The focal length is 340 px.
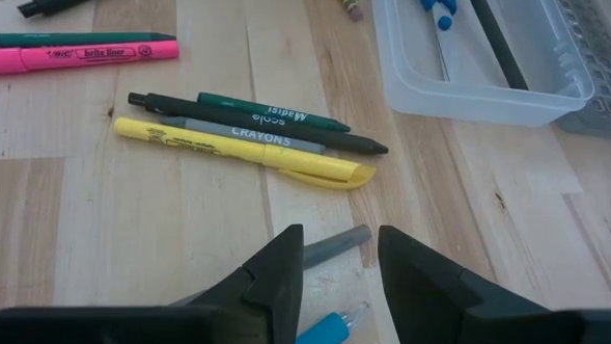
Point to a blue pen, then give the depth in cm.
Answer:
[326, 334], 14.7 cm

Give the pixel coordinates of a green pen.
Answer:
(232, 103)

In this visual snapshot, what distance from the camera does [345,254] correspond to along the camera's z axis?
173 mm

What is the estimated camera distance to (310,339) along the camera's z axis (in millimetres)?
145

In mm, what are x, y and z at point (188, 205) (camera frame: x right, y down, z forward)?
(-58, 16, 167)

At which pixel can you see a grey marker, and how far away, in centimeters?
(330, 245), 17.0 centimeters

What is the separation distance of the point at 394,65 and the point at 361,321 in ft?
0.461

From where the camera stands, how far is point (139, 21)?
0.208 m

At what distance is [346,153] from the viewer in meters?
0.199

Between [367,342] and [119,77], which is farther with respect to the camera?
[119,77]

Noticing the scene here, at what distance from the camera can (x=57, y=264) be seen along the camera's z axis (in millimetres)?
144

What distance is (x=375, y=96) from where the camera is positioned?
22.4cm

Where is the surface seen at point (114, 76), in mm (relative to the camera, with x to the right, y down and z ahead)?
(-105, -53, 188)

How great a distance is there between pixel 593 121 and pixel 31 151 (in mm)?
351

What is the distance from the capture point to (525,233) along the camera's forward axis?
0.203m

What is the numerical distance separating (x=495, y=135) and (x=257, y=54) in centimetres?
17.1

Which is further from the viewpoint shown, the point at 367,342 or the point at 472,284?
the point at 367,342

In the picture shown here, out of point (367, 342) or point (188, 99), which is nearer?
point (367, 342)

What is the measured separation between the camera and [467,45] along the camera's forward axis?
0.257 meters

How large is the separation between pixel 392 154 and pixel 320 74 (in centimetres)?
7.0
